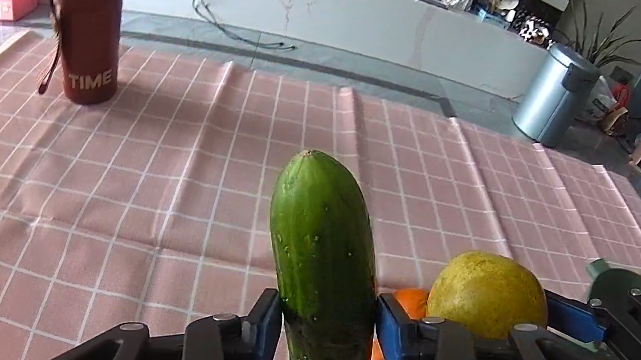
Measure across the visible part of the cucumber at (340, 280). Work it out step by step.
Actual span: about 3.1 cm
Edge pixels: (278, 290), (375, 276)
Span in the image = sqrt((375 - 278)^2 + (290 - 276)^2) = 98 px
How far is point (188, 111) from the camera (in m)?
0.479
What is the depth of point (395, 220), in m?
0.442
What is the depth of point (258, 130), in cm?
48.8
